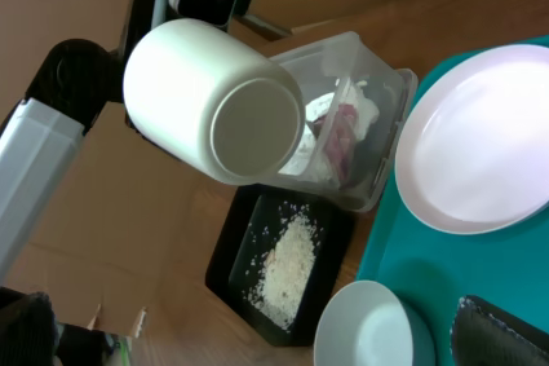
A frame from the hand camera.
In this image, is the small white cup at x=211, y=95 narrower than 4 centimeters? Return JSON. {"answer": false}
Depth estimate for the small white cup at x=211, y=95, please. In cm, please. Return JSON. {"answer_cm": 17.1}
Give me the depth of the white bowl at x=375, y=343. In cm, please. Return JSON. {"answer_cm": 41.0}
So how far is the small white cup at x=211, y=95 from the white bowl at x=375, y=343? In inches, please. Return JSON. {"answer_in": 13.5}
